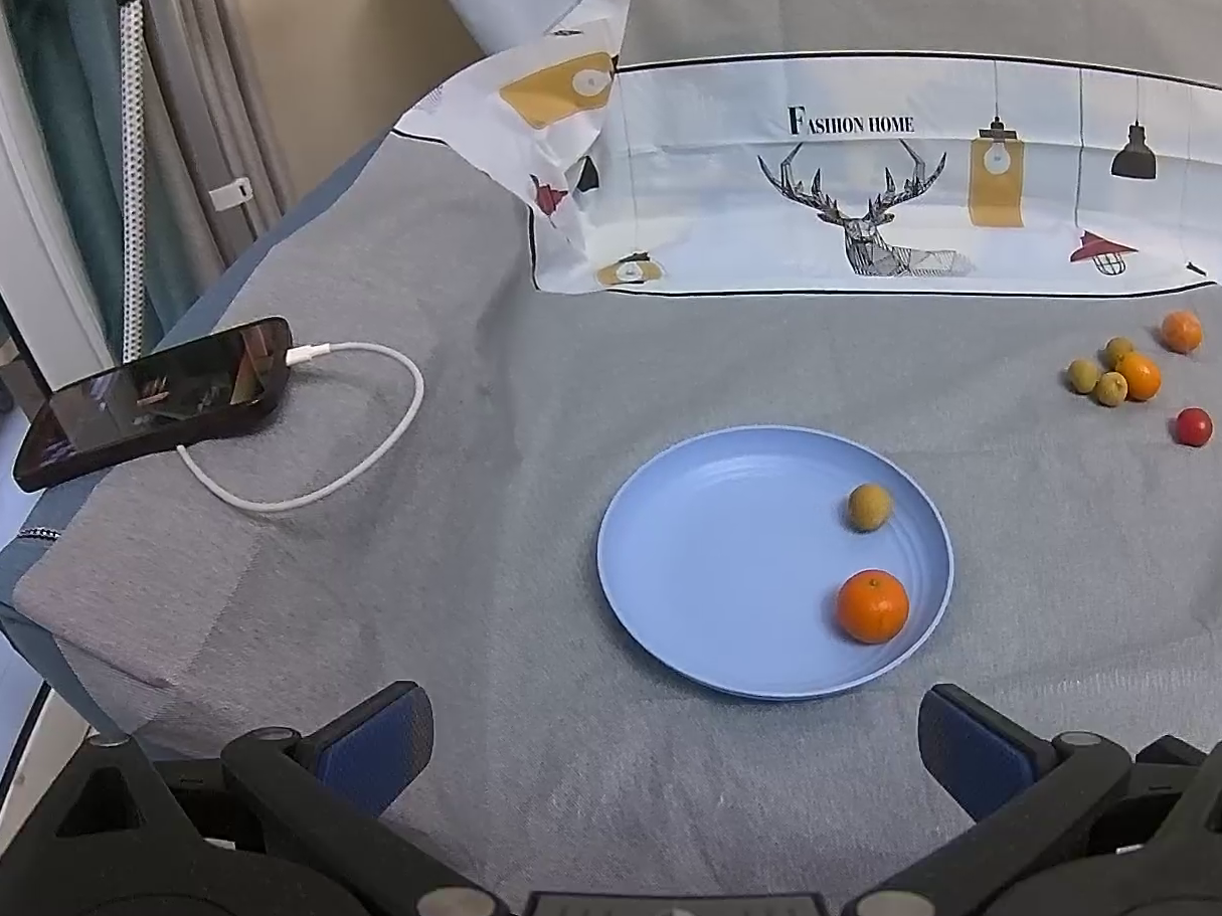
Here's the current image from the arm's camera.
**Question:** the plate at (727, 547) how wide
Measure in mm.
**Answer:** Maybe 193 millimetres.

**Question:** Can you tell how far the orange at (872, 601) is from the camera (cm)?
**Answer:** It's roughly 36.8 centimetres from the lens.

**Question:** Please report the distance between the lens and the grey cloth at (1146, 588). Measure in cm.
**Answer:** 38.6 centimetres, roughly.

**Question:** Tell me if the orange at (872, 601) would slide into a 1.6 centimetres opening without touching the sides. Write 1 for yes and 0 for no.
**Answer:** 0

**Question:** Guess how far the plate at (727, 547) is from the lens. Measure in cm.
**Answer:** Close to 42.7 centimetres.

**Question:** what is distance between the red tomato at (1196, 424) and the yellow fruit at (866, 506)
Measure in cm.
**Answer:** Just about 28.5 centimetres.

